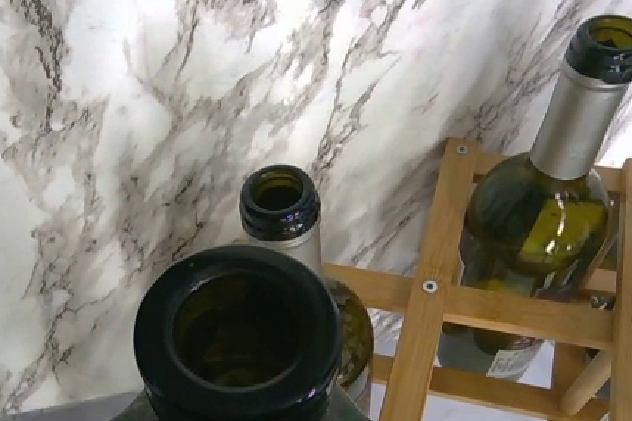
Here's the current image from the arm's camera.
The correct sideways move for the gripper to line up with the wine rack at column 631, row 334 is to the right.
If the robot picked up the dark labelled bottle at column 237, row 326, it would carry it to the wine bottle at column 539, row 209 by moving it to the right in the frame.
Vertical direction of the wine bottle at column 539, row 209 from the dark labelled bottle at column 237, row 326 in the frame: up
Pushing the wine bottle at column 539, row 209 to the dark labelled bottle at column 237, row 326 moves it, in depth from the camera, closer
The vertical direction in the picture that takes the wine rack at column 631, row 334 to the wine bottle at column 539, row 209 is up.
